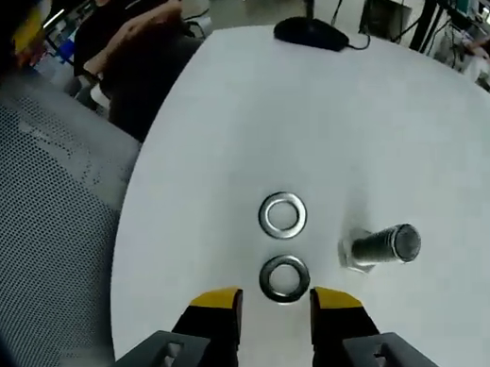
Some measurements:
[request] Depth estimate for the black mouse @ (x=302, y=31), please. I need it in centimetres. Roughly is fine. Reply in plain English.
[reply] Measured from the camera, the black mouse @ (x=302, y=31) is 20 cm away.
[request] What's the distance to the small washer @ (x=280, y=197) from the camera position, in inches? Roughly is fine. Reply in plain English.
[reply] The small washer @ (x=280, y=197) lies at roughly 6 in from the camera.
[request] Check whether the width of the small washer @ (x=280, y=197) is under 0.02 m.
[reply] no
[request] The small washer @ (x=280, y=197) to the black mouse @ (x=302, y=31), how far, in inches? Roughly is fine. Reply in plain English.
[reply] The 3D distance between the small washer @ (x=280, y=197) and the black mouse @ (x=302, y=31) comes to 10 in.
